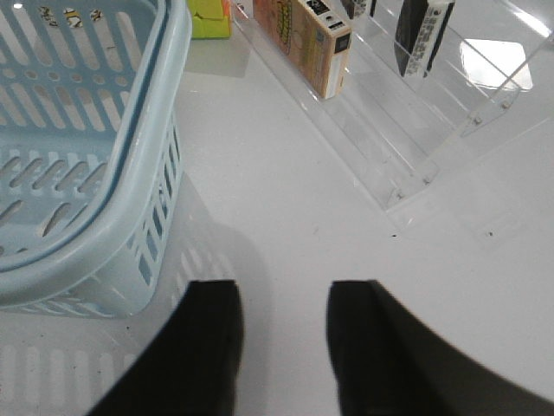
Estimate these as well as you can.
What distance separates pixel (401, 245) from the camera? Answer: Approximately 0.385m.
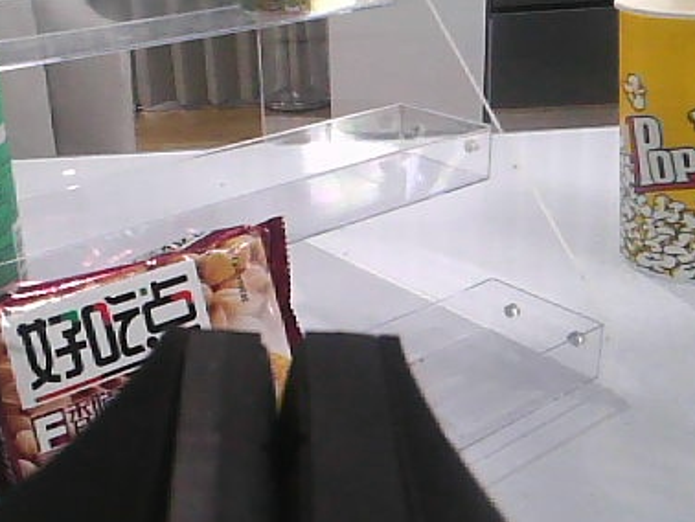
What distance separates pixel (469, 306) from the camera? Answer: Approximately 0.588m.
